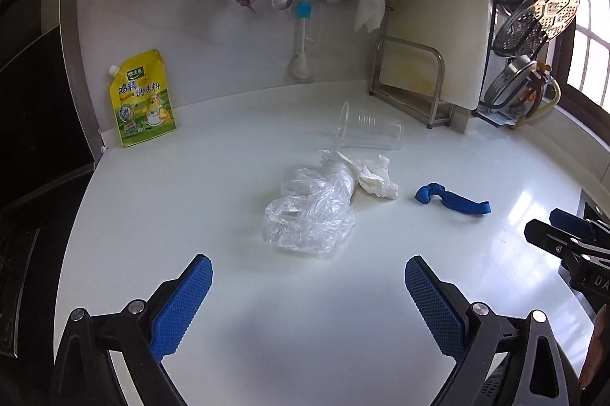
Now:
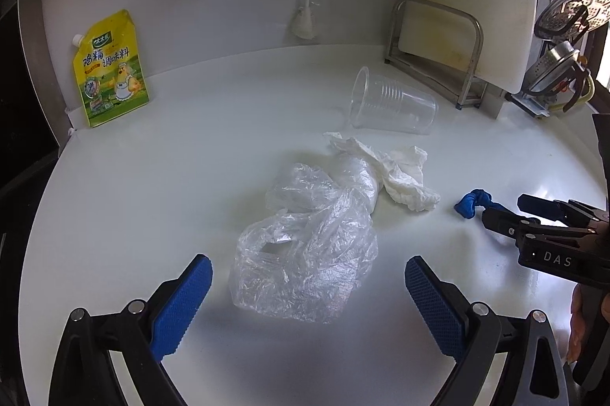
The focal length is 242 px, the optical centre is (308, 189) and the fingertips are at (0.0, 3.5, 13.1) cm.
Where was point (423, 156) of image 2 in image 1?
[385, 161]
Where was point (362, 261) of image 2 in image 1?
[343, 224]
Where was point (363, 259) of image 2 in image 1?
[343, 222]
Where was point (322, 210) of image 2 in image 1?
[316, 193]
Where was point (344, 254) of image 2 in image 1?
[331, 218]
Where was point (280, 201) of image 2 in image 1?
[289, 190]
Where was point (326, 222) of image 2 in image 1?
[319, 199]
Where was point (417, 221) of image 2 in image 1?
[385, 205]
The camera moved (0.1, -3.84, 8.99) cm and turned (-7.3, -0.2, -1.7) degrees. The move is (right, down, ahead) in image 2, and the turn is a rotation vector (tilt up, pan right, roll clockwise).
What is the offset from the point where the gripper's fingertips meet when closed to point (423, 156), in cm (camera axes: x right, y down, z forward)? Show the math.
Same point in image 1: (385, 161)
Lens distortion: too large to triangulate
Depth by eye ≈ 18.1 cm
Right of the camera ≈ 9.4 cm
Down from the camera ≈ -2.7 cm
Offset = (right, down, depth) - fingertips = (9.4, -2.7, 18.1) - (0.0, 3.5, 13.1) = (9.4, -6.2, 5.0) cm
Between the fingers? no
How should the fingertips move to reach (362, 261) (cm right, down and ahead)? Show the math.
Same point in image 1: (343, 224)
Lens distortion: small
Corrected for the turn = (343, 224) rotated by (7.3, 0.2, 1.7) degrees = (343, 194)
Parallax in y = 194 - 261 = -67 px
Pixels from centre = 194 - 189 = 5 px
Depth = (focal length · move down - pixels from centre · move ahead) / parallax = (242 · (-3.84) - 5 · 8.99) / (-67) = (-929.28 - 44.95) / (-67) = -974.23 / (-67) = 14.5 cm
Right of the camera ≈ 3.4 cm
Down from the camera ≈ 4.6 cm
Offset = (right, down, depth) - fingertips = (3.4, 4.6, 14.5) - (0.0, 3.5, 13.1) = (3.4, 1.1, 1.4) cm
Between the fingers? maybe
